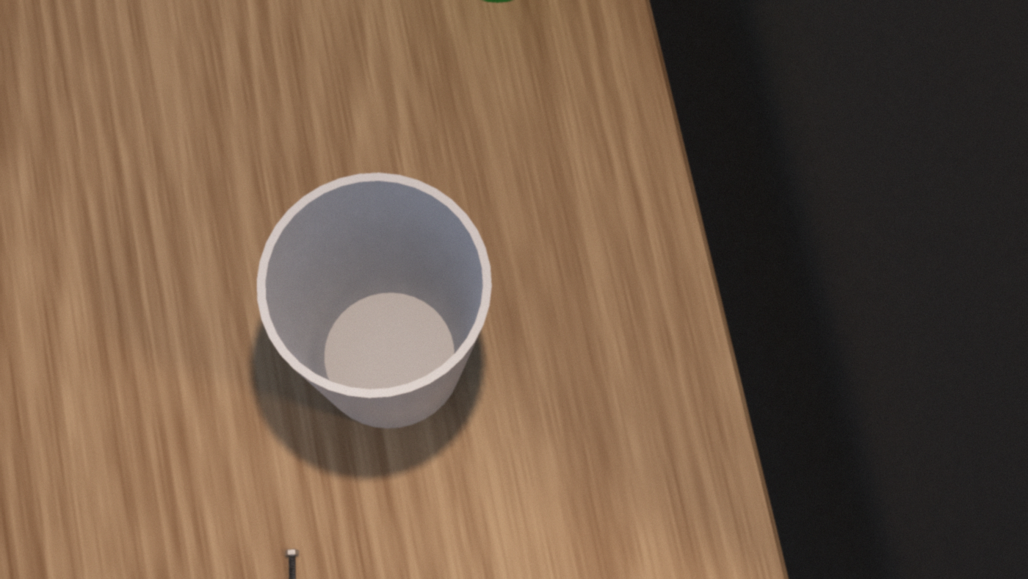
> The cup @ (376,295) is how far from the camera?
The distance from the camera to the cup @ (376,295) is 819 mm.
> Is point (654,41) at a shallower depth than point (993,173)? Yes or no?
no
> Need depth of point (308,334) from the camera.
The distance between the lens and point (308,334) is 785 mm.
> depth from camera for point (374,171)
The z-distance from the camera to point (374,171) is 838 mm.
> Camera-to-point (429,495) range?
The distance between the camera and point (429,495) comes out to 800 mm.
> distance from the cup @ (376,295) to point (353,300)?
Measured point to point, the cup @ (376,295) and point (353,300) are 10 mm apart.
